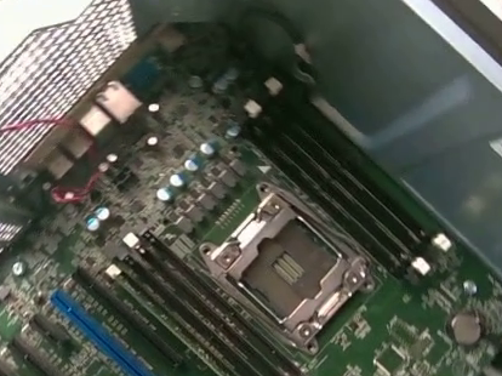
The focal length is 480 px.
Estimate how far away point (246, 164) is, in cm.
32.0
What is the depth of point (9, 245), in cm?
31.1
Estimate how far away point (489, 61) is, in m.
0.173
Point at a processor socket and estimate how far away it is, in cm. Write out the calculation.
Position in the image: (281, 267)
Edges: (239, 224), (340, 307)
Size in pixels = √((340 - 239)² + (307 - 224)²) = 131 px
Physical size ≈ 8.6 cm
Depth = focal length · physical size / size in pixels = 480 · 8.6 / 131 = 31.5 cm
